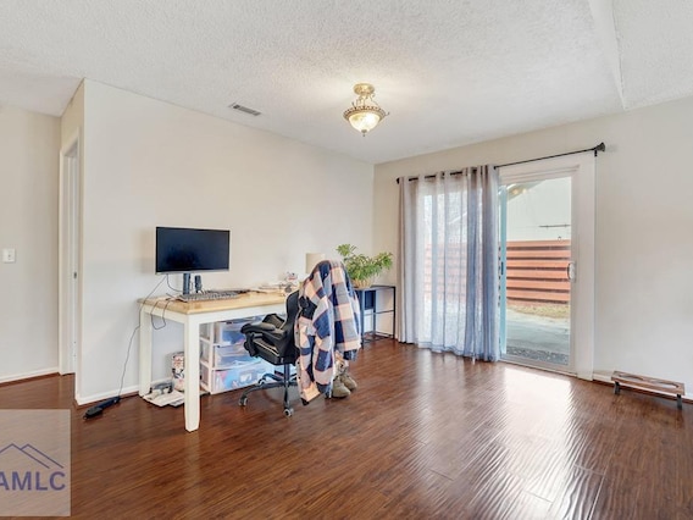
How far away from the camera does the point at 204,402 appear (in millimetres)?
2843

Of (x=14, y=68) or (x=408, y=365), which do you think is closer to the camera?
(x=14, y=68)

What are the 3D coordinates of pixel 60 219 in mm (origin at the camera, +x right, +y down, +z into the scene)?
(-2726, -389, 3423)

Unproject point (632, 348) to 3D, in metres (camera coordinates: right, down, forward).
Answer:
(2.57, 0.79, 3.17)

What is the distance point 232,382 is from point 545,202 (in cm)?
362

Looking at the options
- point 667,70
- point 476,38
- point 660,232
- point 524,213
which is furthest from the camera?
point 524,213

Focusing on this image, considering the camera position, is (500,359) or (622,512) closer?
(622,512)

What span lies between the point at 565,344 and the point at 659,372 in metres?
0.76

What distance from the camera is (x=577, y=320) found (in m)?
3.47

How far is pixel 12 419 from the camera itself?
8.19ft

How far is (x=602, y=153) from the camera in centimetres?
334

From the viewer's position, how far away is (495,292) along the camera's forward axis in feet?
13.0

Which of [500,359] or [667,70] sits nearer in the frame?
[667,70]

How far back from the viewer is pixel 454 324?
4298mm

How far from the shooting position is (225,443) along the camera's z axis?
7.26ft

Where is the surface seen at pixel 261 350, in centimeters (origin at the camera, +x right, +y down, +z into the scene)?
(-65, 70, 276)

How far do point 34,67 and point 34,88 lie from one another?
0.41m

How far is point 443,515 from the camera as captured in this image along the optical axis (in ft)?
5.29

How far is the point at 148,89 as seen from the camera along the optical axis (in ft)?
9.55

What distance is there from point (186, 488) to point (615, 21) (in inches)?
143

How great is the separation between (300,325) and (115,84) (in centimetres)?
240

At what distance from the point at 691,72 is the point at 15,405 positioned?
565cm

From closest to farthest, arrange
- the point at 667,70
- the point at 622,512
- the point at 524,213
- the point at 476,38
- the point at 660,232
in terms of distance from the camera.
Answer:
the point at 622,512
the point at 476,38
the point at 667,70
the point at 660,232
the point at 524,213
